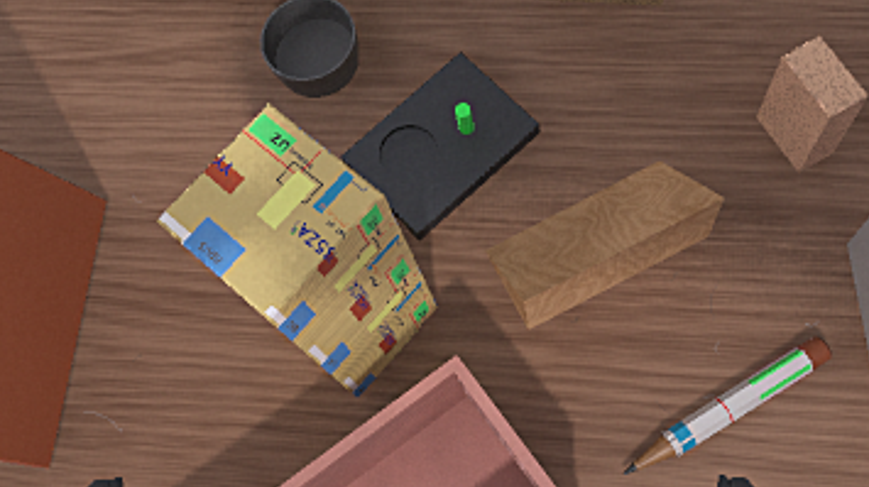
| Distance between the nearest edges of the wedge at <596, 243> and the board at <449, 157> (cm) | 2 |
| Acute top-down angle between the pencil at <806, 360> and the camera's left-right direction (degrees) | 31 |
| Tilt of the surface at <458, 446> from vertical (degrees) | 90 |
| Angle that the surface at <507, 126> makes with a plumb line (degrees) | 90 |
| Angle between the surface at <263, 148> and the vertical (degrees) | 90 |
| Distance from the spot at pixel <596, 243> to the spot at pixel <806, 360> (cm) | 9 |
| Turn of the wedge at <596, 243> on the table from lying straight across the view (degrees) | 26 |
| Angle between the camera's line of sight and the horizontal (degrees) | 70 |
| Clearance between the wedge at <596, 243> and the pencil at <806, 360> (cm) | 5 |
